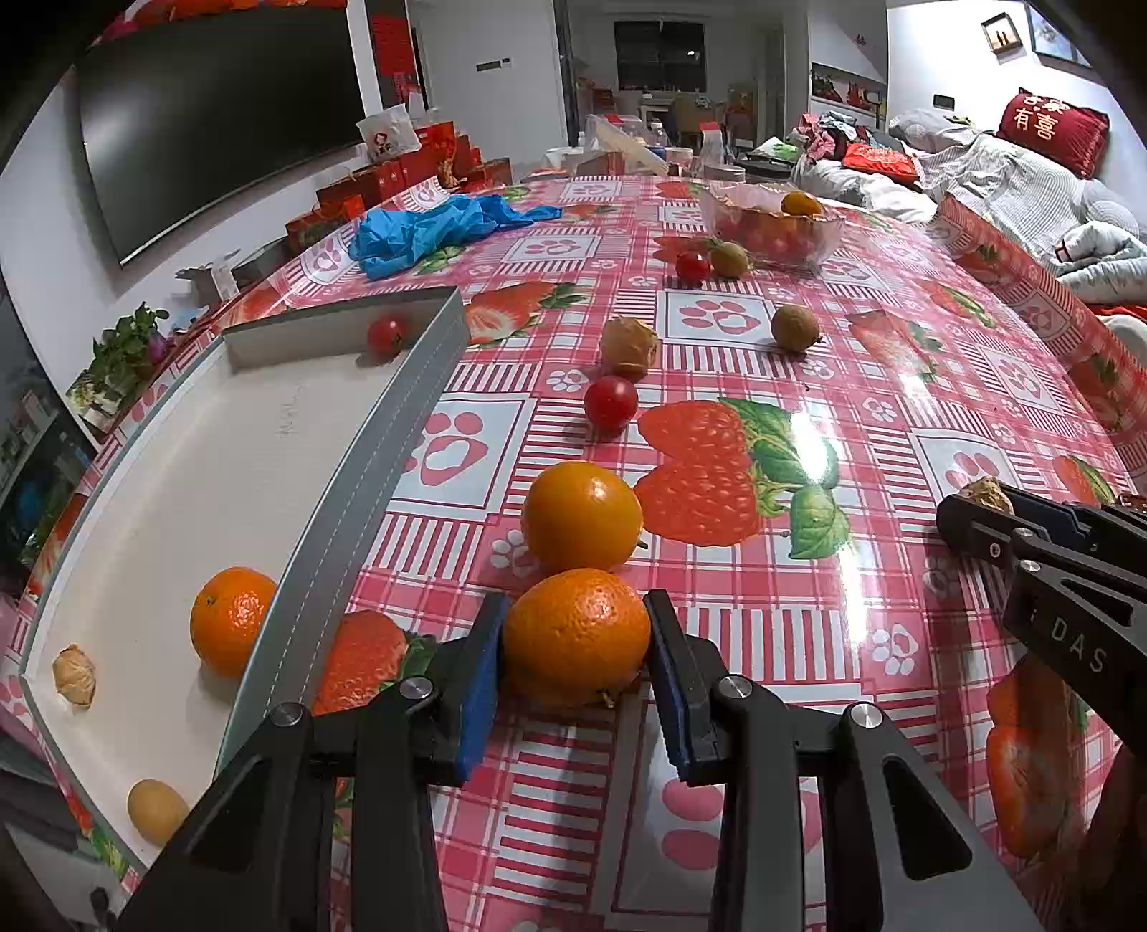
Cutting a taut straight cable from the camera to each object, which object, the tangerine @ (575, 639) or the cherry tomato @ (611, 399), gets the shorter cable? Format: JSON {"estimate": "the tangerine"}
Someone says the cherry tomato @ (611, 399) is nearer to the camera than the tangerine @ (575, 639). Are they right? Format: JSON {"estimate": "no"}
